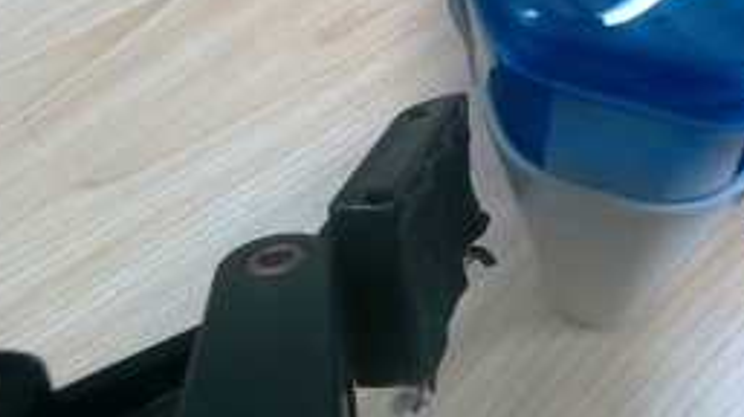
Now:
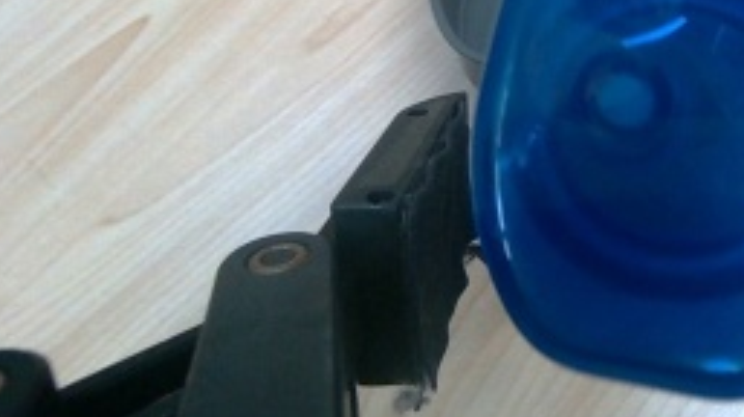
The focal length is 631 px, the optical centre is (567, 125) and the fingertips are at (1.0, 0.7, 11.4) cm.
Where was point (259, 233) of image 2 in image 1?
[240, 212]
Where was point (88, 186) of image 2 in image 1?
[76, 148]
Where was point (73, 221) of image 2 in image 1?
[53, 180]
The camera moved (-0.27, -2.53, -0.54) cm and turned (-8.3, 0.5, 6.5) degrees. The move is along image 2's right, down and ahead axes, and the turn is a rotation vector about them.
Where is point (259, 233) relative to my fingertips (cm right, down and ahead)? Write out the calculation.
Same point in image 1: (240, 212)
Lens distortion: small
Corrected for the turn = (240, 212) rotated by (8.3, -0.5, -6.5) degrees = (244, 157)
Parallax in y = 157 − 233 = -76 px
Pixels from centre = 157 − 125 = 32 px
Depth = (focal length × move down − pixels from centre × move ahead) / parallax = (631 × (-2.53) − 32 × (-0.54)) / (-76) = (-1596.43 − (-17.28)) / (-76) = -1579.15 / (-76) = 20.8 cm
Right of the camera = (x − centre x) × depth / focal length = (259 − 567) × 20.8 / 631 = -10.2 cm
Down from the camera = (y − centre y) × depth / focal length = (233 − 125) × 20.8 / 631 = 3.6 cm
From the fingertips = (right, down, depth) − fingertips = (-10.2, 3.6, 20.8) − (1.0, 0.7, 11.4) = (-11.2, 2.9, 9.4) cm
Would the fingertips close on that exact spot? no
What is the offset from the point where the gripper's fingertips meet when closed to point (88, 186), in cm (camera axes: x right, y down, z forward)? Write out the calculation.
Same point in image 1: (76, 148)
Lens distortion: small
Corrected for the turn = (76, 148) rotated by (8.3, -0.5, -6.5) degrees = (68, 113)
Parallax in y = 113 − 186 = -73 px
Pixels from centre = 113 − 125 = -12 px
Depth = (focal length × move down − pixels from centre × move ahead) / parallax = (631 × (-2.53) − (-12) × (-0.54)) / (-73) = (-1596.43 − 6.48) / (-73) = -1602.91 / (-73) = 22.0 cm
Right of the camera ≈ -16.9 cm
Down from the camera ≈ 2.2 cm
From the fingertips = (right, down, depth) − fingertips = (-16.9, 2.2, 22.0) − (1.0, 0.7, 11.4) = (-17.9, 1.5, 10.6) cm
Would the fingertips close on that exact spot? no
